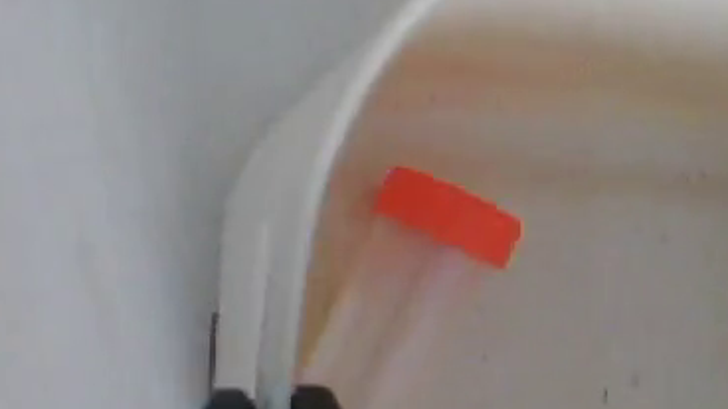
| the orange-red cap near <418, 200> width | 1.3cm |
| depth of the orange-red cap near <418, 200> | 22.2cm |
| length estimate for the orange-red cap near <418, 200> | 3.3cm |
